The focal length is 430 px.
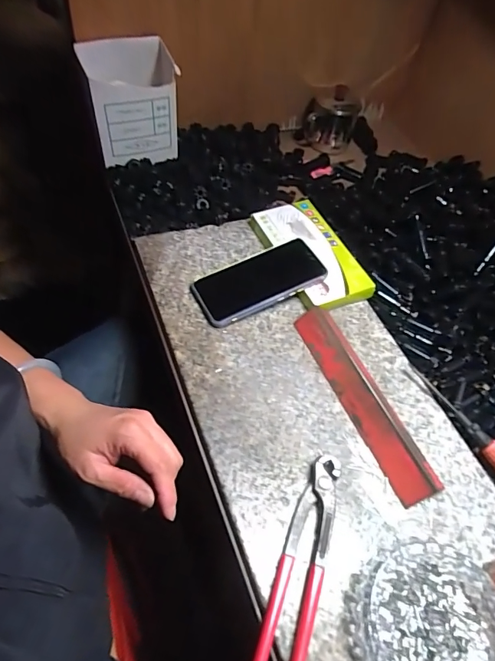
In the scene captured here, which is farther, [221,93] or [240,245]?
[221,93]

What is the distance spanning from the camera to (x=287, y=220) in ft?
1.973

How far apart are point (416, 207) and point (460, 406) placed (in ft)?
1.032

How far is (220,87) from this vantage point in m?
0.691

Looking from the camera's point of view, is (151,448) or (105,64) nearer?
(151,448)

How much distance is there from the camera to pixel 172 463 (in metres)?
0.361

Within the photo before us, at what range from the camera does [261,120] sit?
790mm

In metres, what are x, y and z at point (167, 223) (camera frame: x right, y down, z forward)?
(-0.114, -0.153, 0.621)

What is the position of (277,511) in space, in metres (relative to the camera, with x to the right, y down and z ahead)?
(0.028, 0.167, 0.399)

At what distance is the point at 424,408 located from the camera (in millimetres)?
485

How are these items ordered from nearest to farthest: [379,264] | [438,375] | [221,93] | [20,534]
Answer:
[20,534] → [438,375] → [379,264] → [221,93]

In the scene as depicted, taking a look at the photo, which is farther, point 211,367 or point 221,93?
point 221,93

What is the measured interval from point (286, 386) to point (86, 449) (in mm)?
217

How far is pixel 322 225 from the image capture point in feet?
2.000

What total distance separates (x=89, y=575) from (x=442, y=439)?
383mm

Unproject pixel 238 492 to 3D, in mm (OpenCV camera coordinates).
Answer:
(-8, 151, 404)

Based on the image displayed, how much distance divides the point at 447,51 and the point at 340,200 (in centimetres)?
34.6

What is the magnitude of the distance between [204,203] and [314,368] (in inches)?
11.98

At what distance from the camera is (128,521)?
0.916 metres

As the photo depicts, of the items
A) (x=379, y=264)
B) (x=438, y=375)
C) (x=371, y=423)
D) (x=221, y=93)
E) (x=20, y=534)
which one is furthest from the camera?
(x=221, y=93)

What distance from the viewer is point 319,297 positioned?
1.757 ft

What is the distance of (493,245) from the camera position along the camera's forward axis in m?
0.569

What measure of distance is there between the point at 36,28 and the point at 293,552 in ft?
3.475
